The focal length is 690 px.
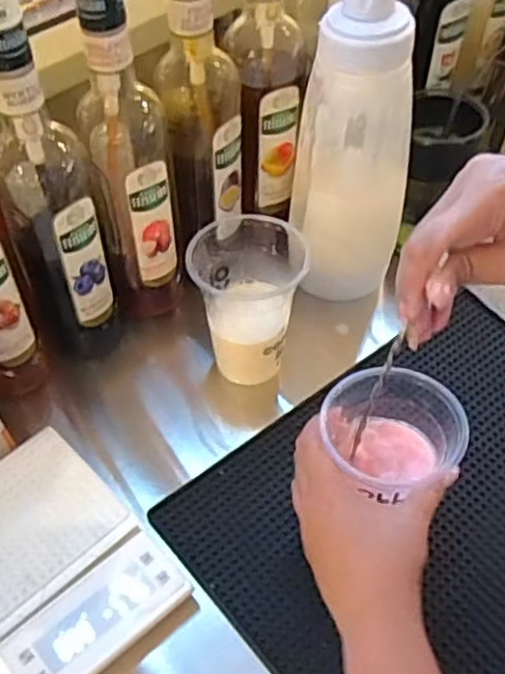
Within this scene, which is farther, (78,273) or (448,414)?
(78,273)

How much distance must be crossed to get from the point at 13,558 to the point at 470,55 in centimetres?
67.9

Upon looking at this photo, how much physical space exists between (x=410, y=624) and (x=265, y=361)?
0.861ft

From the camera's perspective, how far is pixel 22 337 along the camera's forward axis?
1.835ft

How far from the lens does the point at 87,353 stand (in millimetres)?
637

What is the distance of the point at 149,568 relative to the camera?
474 mm

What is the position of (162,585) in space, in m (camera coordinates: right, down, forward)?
(-0.063, 0.175, 0.469)

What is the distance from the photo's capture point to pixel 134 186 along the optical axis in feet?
1.801

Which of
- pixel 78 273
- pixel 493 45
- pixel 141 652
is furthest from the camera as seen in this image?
pixel 493 45

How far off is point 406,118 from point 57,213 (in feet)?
0.914

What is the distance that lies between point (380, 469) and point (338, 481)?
0.074 metres

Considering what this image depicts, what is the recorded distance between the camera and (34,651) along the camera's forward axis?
1.421ft

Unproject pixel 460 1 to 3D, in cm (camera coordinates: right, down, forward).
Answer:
(19.4, -31.4, 69.9)

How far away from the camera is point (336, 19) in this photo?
0.520 m

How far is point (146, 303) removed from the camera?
66.0 centimetres

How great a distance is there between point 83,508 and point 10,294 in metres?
0.174

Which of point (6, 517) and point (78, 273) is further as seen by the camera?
point (78, 273)

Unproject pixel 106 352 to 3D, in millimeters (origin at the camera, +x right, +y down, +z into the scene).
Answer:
(-139, 16, 651)

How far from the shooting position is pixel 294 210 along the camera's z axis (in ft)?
2.285

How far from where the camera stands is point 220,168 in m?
0.607

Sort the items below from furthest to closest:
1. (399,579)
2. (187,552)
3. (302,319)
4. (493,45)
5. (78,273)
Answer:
(493,45), (302,319), (78,273), (187,552), (399,579)

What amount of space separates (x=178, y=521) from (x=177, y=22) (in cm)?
37.2

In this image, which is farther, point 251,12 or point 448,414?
point 251,12
